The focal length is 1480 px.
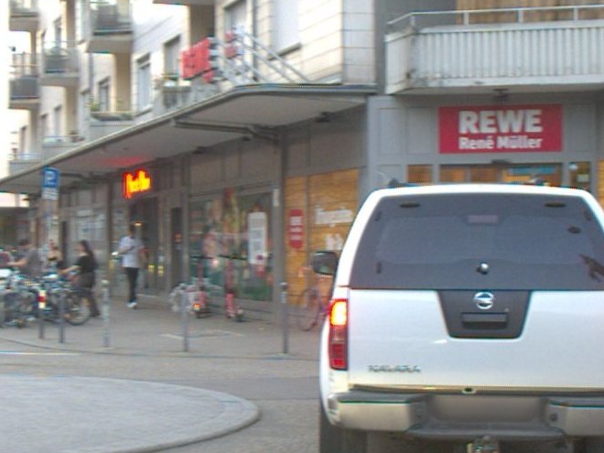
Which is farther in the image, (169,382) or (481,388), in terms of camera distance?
(169,382)

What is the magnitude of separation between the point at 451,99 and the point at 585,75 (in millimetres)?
2043

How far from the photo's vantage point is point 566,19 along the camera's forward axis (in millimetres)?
21692

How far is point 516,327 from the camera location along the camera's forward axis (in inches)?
321

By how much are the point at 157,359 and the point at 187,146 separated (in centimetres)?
1364

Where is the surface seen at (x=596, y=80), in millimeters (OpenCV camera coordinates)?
(4145, -1975, 21585)

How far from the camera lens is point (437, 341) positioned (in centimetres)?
815

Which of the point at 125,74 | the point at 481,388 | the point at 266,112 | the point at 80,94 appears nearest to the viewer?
the point at 481,388

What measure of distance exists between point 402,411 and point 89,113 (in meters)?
36.3

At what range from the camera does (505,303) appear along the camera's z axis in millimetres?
8125

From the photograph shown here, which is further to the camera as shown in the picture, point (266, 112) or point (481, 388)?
point (266, 112)

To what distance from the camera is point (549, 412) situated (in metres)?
8.12

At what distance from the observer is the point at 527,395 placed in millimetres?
8140

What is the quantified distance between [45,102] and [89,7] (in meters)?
7.43

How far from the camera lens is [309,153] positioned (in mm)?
25353

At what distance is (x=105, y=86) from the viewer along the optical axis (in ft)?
135

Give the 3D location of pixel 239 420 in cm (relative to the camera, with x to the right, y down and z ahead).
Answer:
(-49, 143, 1150)

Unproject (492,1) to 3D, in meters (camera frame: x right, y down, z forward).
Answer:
(2.73, -3.10, 21.73)

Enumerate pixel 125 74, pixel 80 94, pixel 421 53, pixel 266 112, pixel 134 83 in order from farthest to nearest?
pixel 80 94 → pixel 125 74 → pixel 134 83 → pixel 266 112 → pixel 421 53

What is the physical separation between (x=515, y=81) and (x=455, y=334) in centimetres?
1395

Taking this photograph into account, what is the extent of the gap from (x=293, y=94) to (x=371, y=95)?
4.00ft

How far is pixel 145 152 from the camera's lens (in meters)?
34.5

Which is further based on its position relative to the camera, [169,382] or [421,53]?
[421,53]
